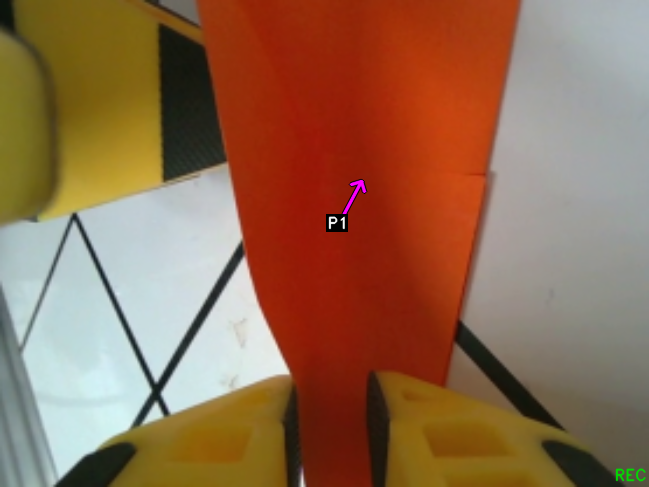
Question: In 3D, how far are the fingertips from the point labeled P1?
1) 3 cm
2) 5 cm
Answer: 2)

